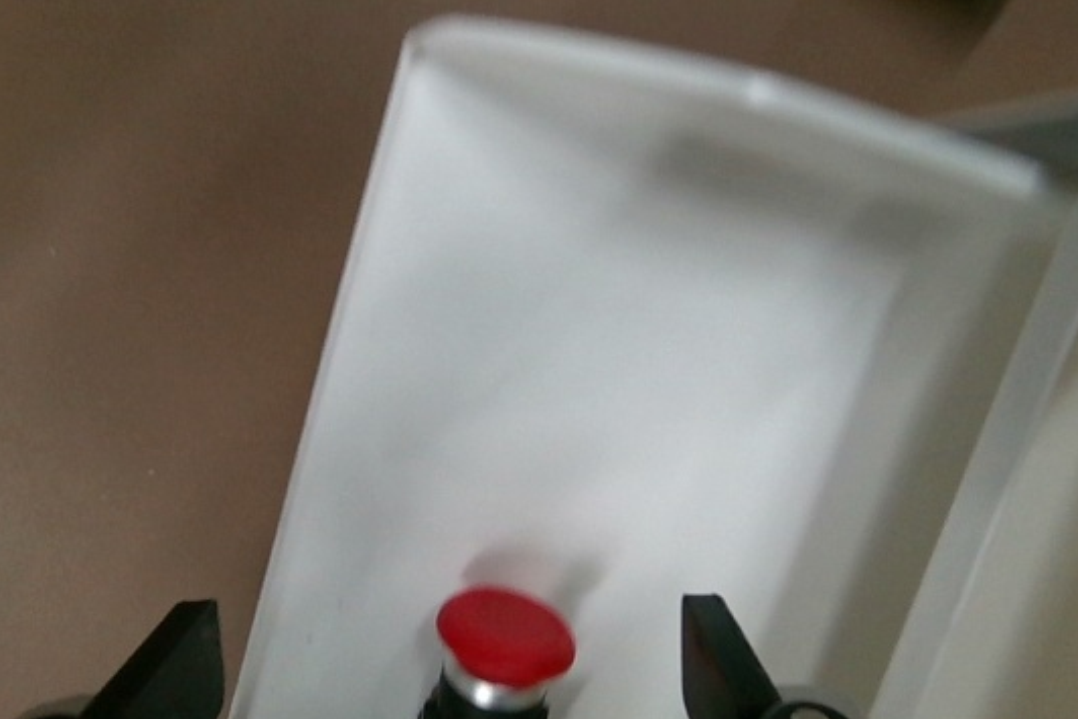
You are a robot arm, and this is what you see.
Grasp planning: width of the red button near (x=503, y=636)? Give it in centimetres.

4 centimetres

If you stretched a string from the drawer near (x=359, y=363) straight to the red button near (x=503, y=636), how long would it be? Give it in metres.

0.09 metres

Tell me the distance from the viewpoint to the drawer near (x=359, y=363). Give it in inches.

9 inches

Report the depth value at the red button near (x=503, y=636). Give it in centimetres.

22 centimetres

